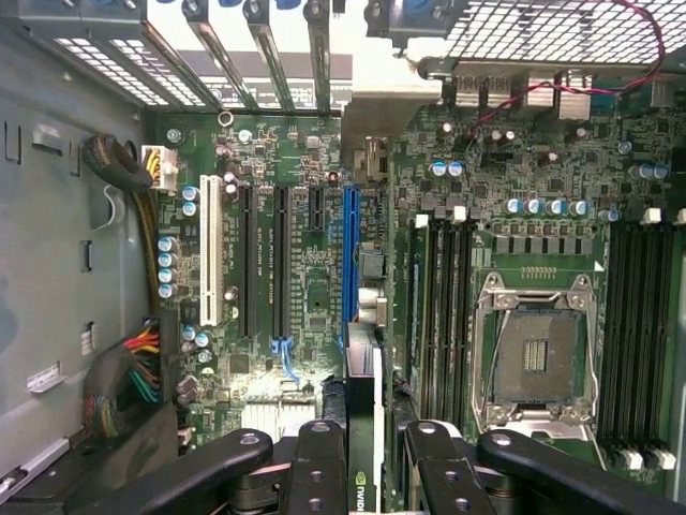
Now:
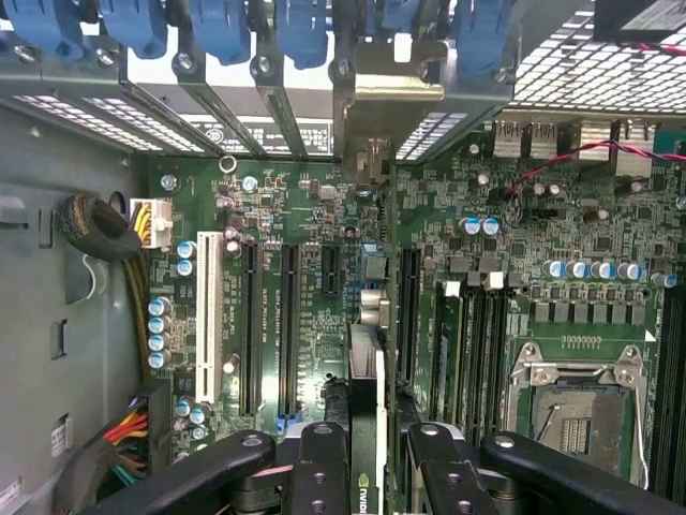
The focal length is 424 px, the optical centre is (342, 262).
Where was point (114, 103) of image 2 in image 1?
[134, 45]
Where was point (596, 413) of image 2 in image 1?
[552, 335]
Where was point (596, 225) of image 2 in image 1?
[549, 169]
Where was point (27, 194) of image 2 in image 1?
[60, 127]
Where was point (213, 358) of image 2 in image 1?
[215, 287]
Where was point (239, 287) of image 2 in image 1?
[237, 226]
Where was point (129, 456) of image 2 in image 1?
[144, 367]
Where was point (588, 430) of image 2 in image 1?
[546, 350]
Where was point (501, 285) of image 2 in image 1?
[464, 218]
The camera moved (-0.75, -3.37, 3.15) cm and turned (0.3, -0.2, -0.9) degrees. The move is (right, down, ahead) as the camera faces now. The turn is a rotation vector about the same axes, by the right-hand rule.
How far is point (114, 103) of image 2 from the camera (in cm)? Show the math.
In image 1: (134, 45)
Lens distortion: small
With the camera's turn undone = (134, 45) rotated by (-0.3, 0.2, 0.9) degrees = (140, 45)
Disparity in y = 45 - 103 = -58 px
Pixels from centre = 45 - 262 = -217 px
Depth = (focal length * move down - pixels from centre * move ahead) / disparity = (424 * (-3.37) - (-217) * 3.15) / (-58) = (-1428.88 - (-683.55)) / (-58) = -745.33 / (-58) = 12.9 cm
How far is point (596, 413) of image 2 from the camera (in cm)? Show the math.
In image 1: (552, 335)
Lens distortion: small
With the camera's turn undone = (552, 335) rotated by (-0.3, 0.2, 0.9) degrees = (553, 341)
Disparity in y = 341 - 413 = -72 px
Pixels from centre = 341 - 262 = 79 px
Depth = (focal length * move down - pixels from centre * move ahead) / disparity = (424 * (-3.37) - 79 * 3.15) / (-72) = (-1428.88 - 248.85) / (-72) = -1677.73 / (-72) = 23.3 cm
